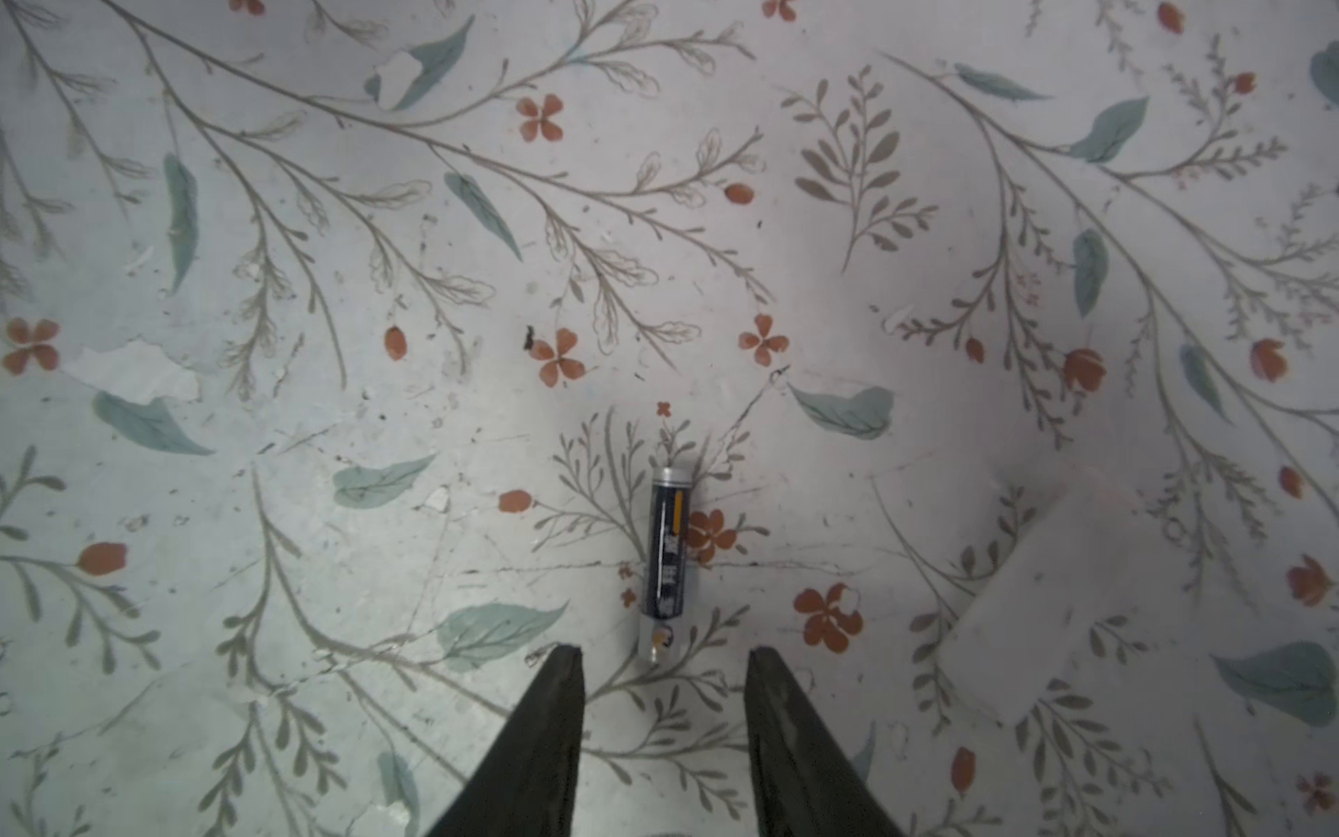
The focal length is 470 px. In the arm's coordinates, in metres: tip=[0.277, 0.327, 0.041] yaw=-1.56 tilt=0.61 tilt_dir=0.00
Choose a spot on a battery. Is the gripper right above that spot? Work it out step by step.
Battery: pixel (671, 480)
Where the gripper would land: (659, 636)
Offset right in the image ≈ 0.003 m
Offset up in the image ≈ 0.036 m
Image right, in the arm's axes = (cos(yaw), sin(yaw)) = (cos(-1.56), sin(-1.56)) = (0.011, -1.000)
Image up, in the arm's axes = (-sin(yaw), cos(yaw)) = (1.000, 0.011)
Move = offset right · image right + offset up · image up = 0.003 · (0.011, -1.000) + 0.036 · (1.000, 0.011) = (0.036, -0.003) m
Goal = tip + move = (0.277, 0.327) + (0.036, -0.003) = (0.313, 0.324) m
Length of the move = √(0.036² + (-0.003)²) = 0.036 m
Lined up (within 0.02 m)? 0.036 ≥ 0.02, so no
